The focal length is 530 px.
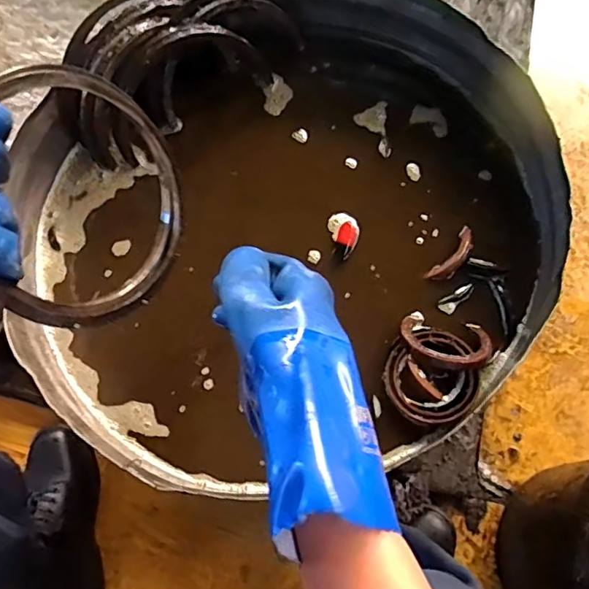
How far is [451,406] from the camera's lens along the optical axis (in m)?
0.486

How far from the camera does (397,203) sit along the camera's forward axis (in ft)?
1.906

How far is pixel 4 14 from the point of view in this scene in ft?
3.559

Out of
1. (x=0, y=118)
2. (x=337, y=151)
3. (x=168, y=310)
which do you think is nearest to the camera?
(x=0, y=118)

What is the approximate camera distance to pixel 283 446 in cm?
27.7

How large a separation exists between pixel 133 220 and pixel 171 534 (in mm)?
449

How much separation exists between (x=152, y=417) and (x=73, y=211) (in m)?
0.251

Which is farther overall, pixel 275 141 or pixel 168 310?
pixel 275 141

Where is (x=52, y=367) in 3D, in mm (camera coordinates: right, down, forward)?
(-234, 70, 519)

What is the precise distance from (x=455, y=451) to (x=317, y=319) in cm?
48.2

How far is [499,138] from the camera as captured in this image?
606 mm

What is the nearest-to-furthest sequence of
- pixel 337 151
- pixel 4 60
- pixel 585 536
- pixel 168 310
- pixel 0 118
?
pixel 0 118 < pixel 585 536 < pixel 168 310 < pixel 337 151 < pixel 4 60

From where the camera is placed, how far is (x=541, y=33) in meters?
1.051

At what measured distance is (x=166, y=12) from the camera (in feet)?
1.855

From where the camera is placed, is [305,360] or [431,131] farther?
[431,131]

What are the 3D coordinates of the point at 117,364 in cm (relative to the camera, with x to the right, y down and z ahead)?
(-17.6, 7.0, 53.2)

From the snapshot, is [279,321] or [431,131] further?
[431,131]

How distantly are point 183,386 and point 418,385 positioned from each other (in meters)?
0.228

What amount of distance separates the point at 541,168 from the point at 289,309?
1.181 feet

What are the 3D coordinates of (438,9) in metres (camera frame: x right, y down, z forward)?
(0.164, -0.325, 0.594)

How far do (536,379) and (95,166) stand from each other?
0.660 metres

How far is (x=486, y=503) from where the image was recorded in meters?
0.715

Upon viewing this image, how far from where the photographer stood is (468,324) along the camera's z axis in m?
0.524
